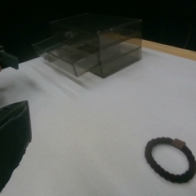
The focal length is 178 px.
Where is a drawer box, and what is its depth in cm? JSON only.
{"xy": [97, 42], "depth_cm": 37.0}
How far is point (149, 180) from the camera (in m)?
0.20
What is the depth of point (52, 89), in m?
0.40
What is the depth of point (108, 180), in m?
0.21
